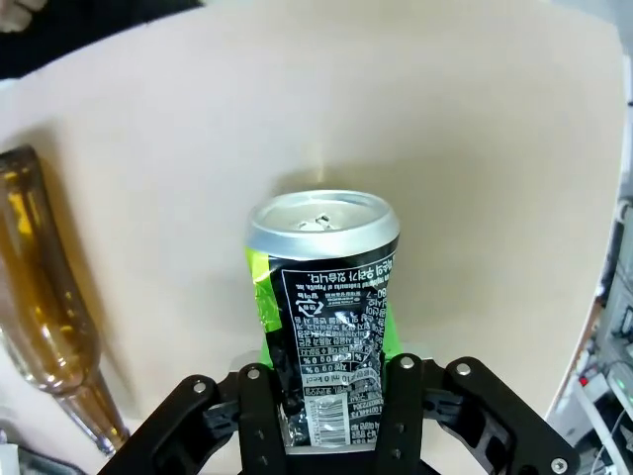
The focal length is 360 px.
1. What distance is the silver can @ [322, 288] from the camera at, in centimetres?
Roughly 9.9 centimeters from the viewpoint.
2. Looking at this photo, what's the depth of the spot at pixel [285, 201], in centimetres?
Roughly 11.6 centimeters.
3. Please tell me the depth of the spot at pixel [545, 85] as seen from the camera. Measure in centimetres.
Maybe 11.3 centimeters.
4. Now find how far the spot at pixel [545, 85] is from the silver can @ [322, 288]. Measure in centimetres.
Around 11.7 centimeters.
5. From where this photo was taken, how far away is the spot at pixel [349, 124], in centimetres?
Approximately 12.5 centimeters.
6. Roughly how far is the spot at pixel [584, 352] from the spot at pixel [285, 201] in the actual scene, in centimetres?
165.0 centimeters
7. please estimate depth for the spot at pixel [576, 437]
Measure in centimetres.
About 151.5 centimeters from the camera.
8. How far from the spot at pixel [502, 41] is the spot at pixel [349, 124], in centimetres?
Estimated: 6.9 centimeters.
